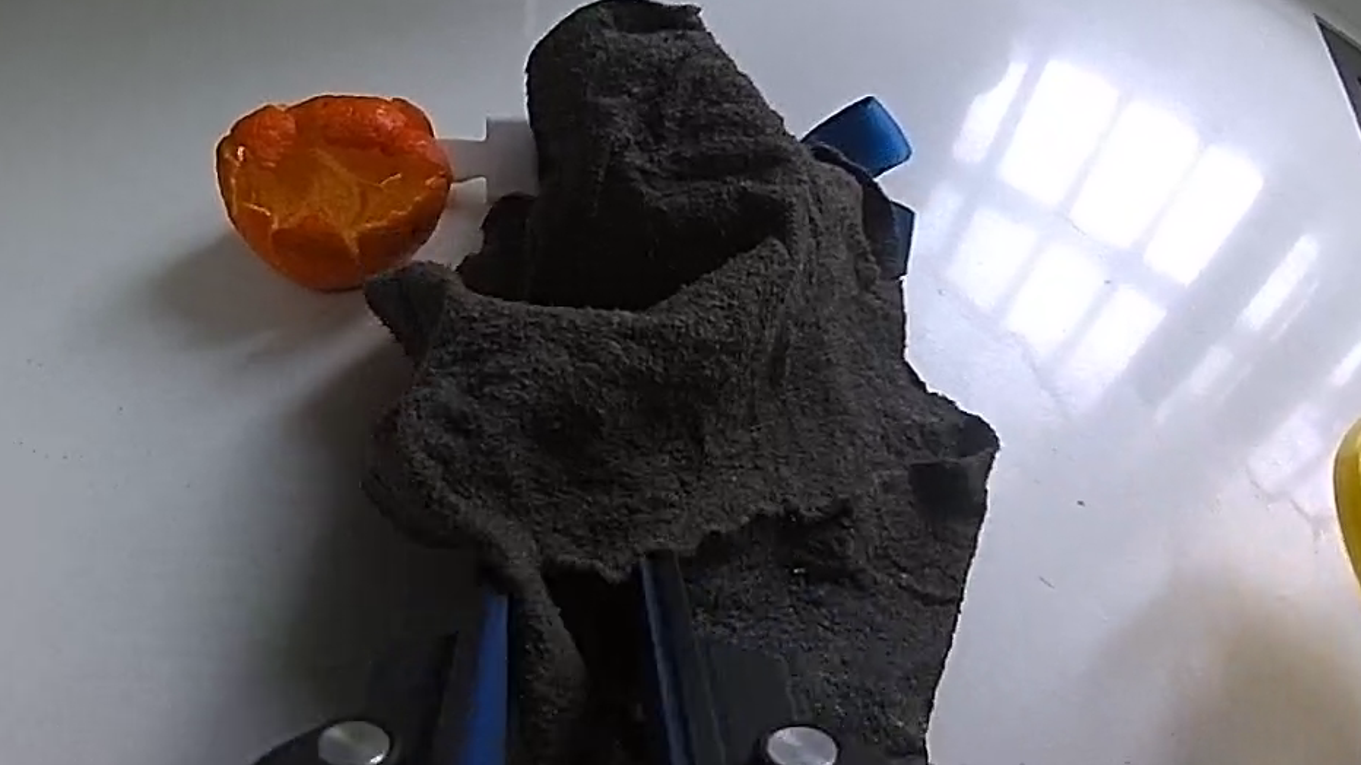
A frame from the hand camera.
If the dark cloth near x=665, y=305 were picked up and set down at the orange peel near x=333, y=186, it would have traveled across the image to the left.
In this shot, the vertical image direction of the orange peel near x=333, y=186 with respect to the dark cloth near x=665, y=305 is up.
